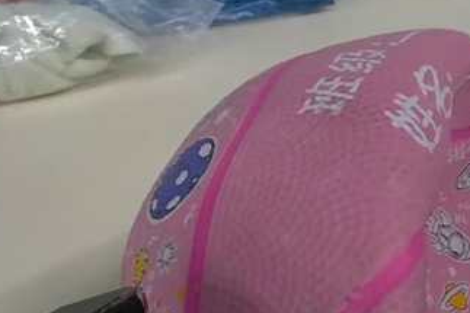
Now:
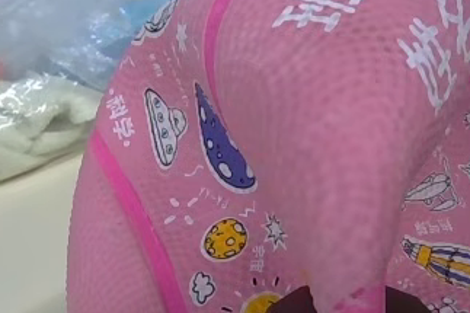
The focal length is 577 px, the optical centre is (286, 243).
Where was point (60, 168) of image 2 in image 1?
[84, 94]
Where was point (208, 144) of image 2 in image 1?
hidden
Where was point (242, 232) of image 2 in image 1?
hidden
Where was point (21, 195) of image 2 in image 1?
[51, 114]
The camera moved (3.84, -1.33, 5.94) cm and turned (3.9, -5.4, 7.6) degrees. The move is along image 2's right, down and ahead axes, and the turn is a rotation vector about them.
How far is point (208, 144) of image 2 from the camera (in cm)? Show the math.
Match in image 1: hidden, so can't triangulate
Estimated depth ≈ 13.6 cm
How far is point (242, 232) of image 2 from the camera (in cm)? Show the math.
Match in image 1: hidden, so can't triangulate
Estimated depth ≈ 13.0 cm
